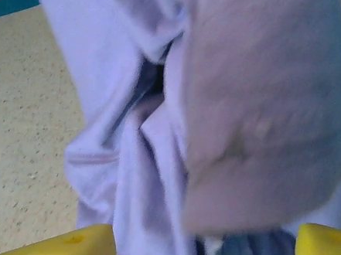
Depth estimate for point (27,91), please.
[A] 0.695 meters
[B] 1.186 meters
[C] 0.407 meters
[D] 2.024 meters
[C] 0.407 meters
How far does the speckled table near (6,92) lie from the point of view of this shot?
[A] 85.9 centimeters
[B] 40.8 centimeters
[B] 40.8 centimeters
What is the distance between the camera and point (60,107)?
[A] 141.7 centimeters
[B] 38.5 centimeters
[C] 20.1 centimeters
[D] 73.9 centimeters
[B] 38.5 centimeters
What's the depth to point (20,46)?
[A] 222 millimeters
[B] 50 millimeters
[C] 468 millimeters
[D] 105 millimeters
[C] 468 millimeters
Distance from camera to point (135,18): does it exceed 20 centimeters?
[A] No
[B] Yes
[A] No
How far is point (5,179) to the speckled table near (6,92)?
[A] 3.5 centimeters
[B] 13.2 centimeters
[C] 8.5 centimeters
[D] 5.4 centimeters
[B] 13.2 centimeters
